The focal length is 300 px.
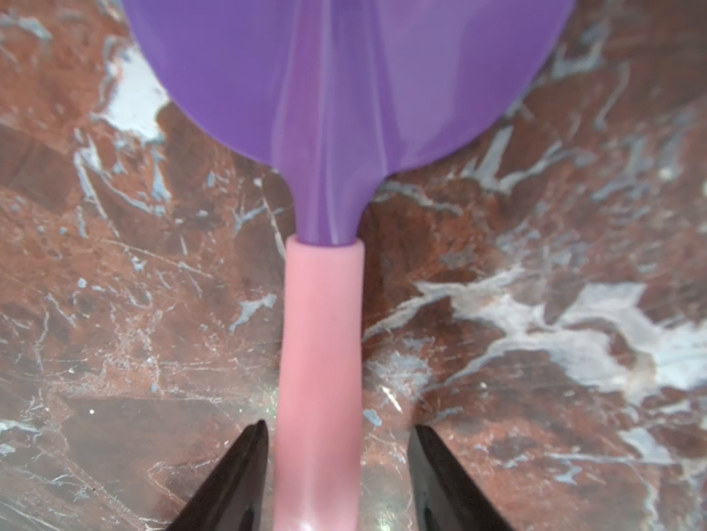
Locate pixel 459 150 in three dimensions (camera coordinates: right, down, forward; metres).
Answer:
(0.021, -0.021, 0.061)

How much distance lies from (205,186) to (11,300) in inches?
4.08

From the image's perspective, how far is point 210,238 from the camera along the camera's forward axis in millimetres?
79

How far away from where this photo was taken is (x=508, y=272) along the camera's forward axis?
0.071 m

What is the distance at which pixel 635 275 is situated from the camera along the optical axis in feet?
0.221

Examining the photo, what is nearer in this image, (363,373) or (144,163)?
(144,163)

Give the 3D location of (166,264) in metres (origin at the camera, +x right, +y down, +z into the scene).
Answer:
(-0.056, 0.000, 0.086)

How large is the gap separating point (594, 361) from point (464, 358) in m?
0.030

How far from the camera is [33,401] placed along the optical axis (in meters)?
0.139

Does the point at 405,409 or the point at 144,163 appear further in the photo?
the point at 405,409

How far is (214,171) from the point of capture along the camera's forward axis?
0.231 ft

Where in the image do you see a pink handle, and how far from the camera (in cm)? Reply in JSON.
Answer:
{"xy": [321, 344], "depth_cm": 6.4}

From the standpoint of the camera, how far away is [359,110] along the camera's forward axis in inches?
2.16

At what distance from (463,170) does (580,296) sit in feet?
0.130

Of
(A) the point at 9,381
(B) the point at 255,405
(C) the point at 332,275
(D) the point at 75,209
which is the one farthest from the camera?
(A) the point at 9,381

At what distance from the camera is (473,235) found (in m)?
0.068

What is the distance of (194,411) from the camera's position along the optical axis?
4.68 inches

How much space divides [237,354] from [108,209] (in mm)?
55
